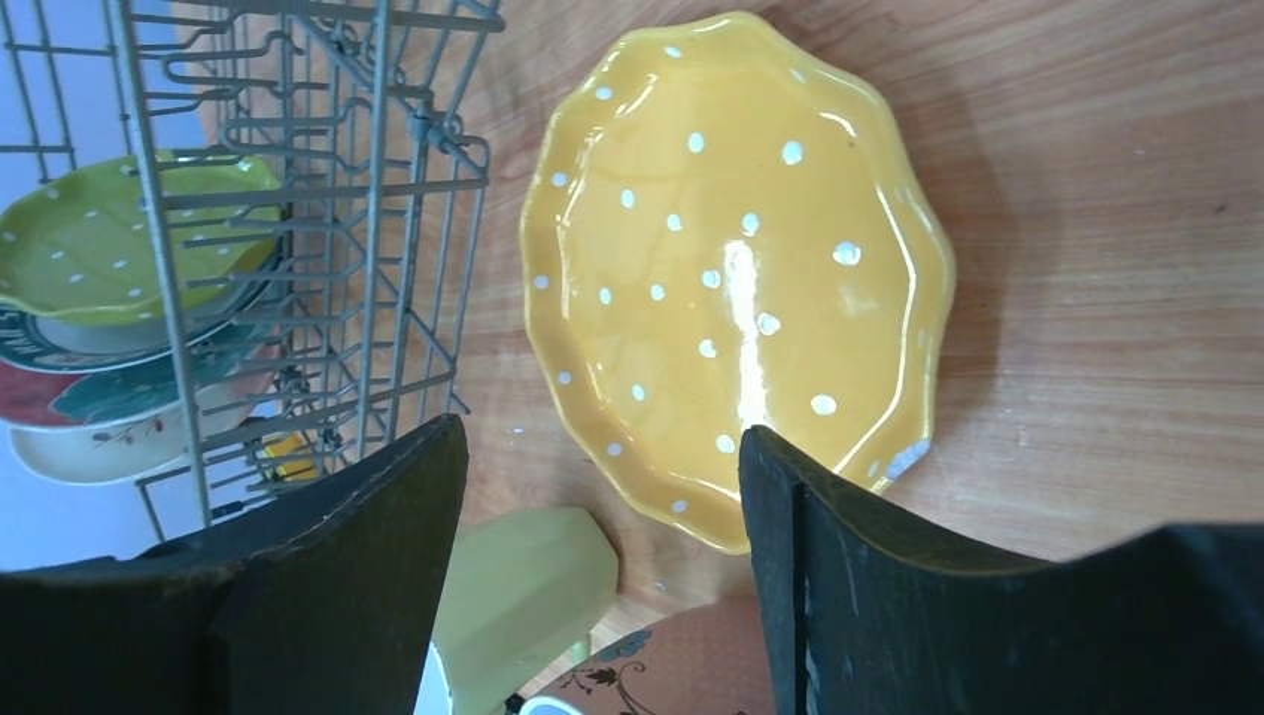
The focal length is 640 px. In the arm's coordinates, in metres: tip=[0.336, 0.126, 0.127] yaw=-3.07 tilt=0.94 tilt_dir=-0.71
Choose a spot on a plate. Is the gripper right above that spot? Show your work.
Plate: at (740, 271)
Spot straight below the gripper: (818, 348)
Gap right in the picture: about -0.033 m
Gap up in the picture: about 0.023 m
Picture right, in the arm's axes = (cos(yaw), sin(yaw)) = (cos(-3.07), sin(-3.07)) = (-0.997, -0.072)
Picture up, in the arm's axes = (-sin(yaw), cos(yaw)) = (0.072, -0.997)
Move = gap right * picture right + gap up * picture up = -0.033 * (-0.997, -0.072) + 0.023 * (0.072, -0.997) = (0.035, -0.021) m
New position = tip + move = (0.336, 0.126) + (0.035, -0.021) = (0.371, 0.105) m
Length of the move = sqrt(0.035^2 + (-0.021)^2) = 0.041 m
Lined up (within 0.02 m)? 0.041 >= 0.02, so no
